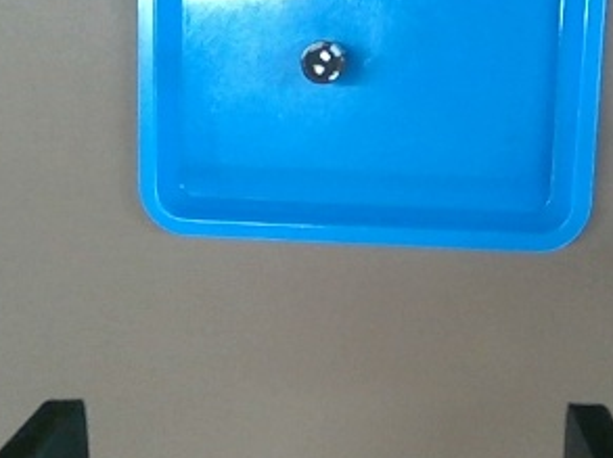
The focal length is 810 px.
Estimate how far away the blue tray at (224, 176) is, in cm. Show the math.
True size ≈ 33.6 cm
Edges: (136, 48), (602, 68)
Size in pixels = √((602 − 136)² + (68 − 48)²) = 466 px
Depth = focal length × true size / size in pixels = 810 × 33.6 / 466 = 58.4 cm
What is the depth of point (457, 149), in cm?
61.7
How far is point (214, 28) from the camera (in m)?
0.61
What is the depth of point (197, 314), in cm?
64.4
